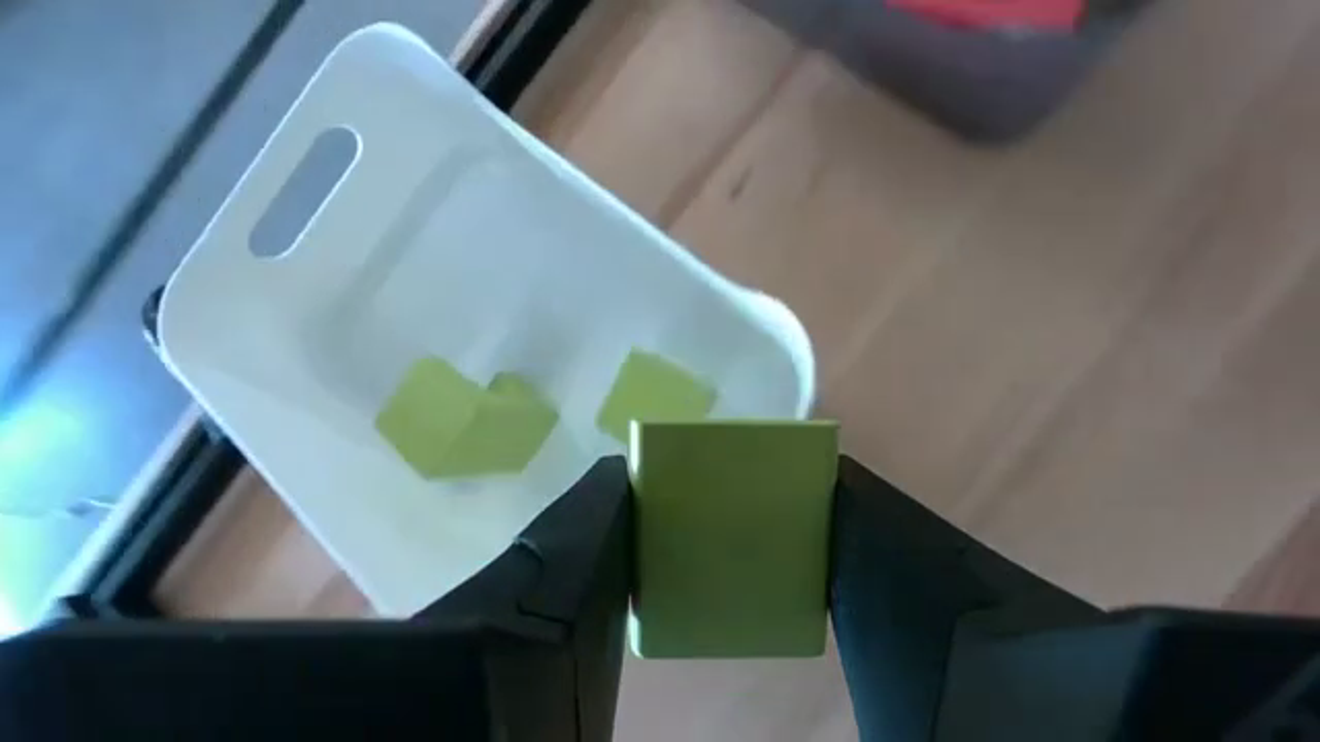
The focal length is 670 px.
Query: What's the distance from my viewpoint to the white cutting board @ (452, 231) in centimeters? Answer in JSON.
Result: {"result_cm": 28.6}
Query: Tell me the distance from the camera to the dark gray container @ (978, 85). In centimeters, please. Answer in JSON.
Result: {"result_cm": 24.3}
